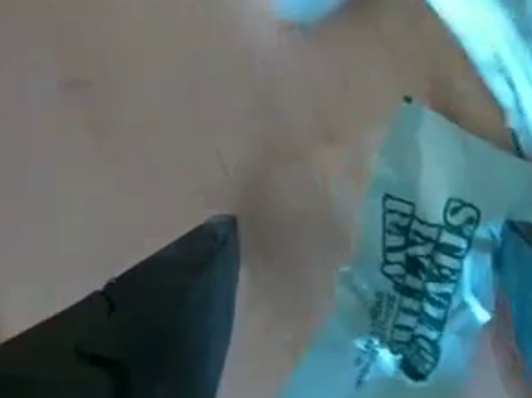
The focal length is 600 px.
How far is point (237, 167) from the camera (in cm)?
11.3
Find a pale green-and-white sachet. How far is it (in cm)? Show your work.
Pixel: (411, 294)
Opposite edges: (345, 264), (486, 326)
Apparent size = sqrt((486 - 345)^2 + (326 - 264)^2) = 154 px
Physical size ≈ 2.7 cm
Distance from the camera = focal length * physical size / apparent size = 600 * 2.7 / 154 = 10.5 cm
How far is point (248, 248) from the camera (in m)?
0.112
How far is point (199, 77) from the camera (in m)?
0.114
